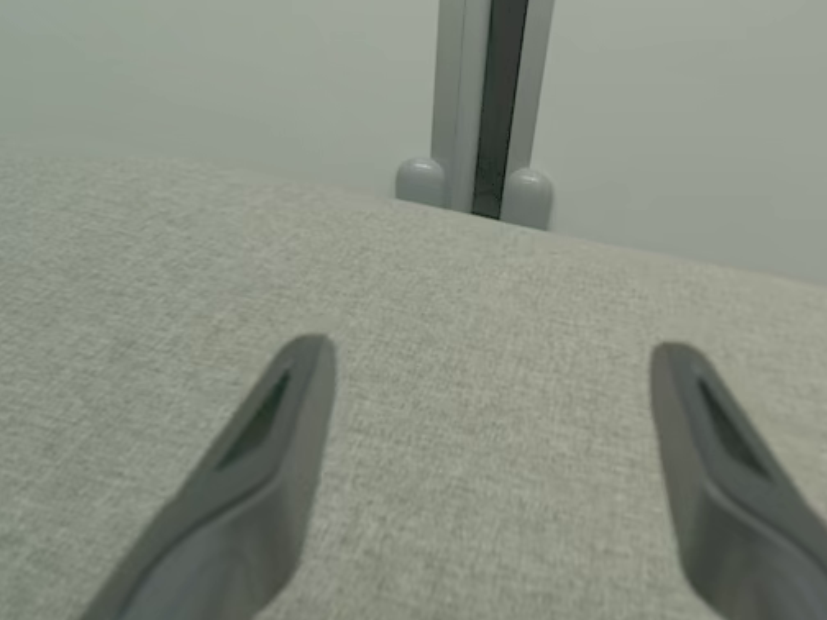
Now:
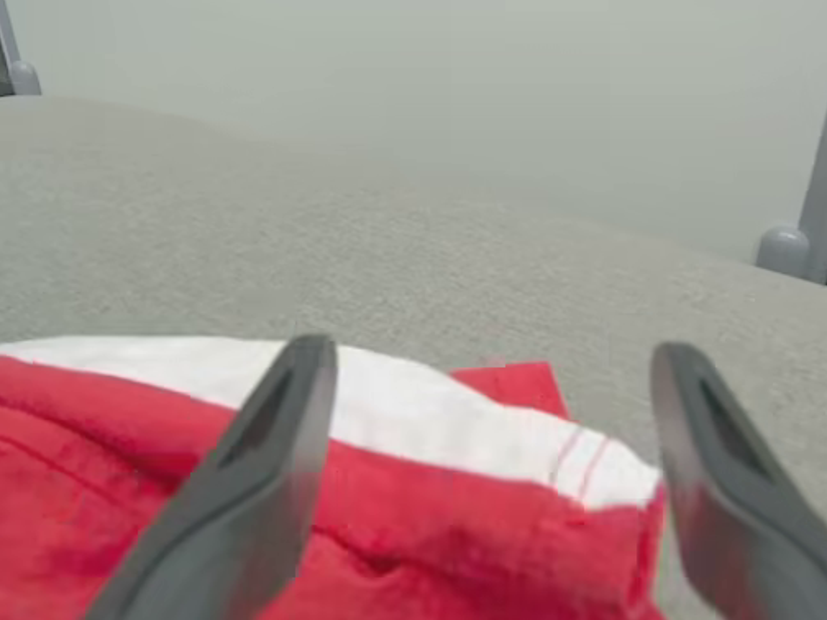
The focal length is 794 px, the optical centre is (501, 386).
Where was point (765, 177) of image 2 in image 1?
[387, 105]
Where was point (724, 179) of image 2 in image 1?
[344, 109]
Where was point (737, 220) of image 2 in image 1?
[371, 153]
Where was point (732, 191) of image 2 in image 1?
[355, 122]
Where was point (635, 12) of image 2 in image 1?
out of view
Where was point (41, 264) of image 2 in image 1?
out of view
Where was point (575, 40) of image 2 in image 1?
out of view
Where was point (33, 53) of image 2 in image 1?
out of view
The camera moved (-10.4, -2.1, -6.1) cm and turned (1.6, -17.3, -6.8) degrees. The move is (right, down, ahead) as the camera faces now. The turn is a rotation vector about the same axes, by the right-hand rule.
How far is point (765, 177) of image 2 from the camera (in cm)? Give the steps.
Same point in image 1: (387, 105)
Lens distortion: small
Corrected for the turn = (387, 105) rotated by (-1.6, 17.3, 6.8) degrees = (661, 130)
Disparity in x = 661 − 765 = -104 px
Pixels from centre = 661 − 501 = 160 px
Depth = (focal length × move right − pixels from centre × move ahead) ÷ disparity = (794 × (-10.4) − 160 × (-6.1)) ÷ (-104) = (-8257.6 − (-976)) ÷ (-104) = -7281.6 ÷ (-104) = 70.0 cm
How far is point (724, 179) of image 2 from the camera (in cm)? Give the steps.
Same point in image 1: (344, 109)
Lens distortion: small
Corrected for the turn = (344, 109) rotated by (-1.6, 17.3, 6.8) degrees = (618, 134)
Disparity in x = 618 − 724 = -106 px
Pixels from centre = 618 − 501 = 117 px
Depth = (focal length × move right − pixels from centre × move ahead) ÷ disparity = (794 × (-10.4) − 117 × (-6.1)) ÷ (-106) = (-8257.6 − (-713.7)) ÷ (-106) = -7543.9 ÷ (-106) = 71.2 cm
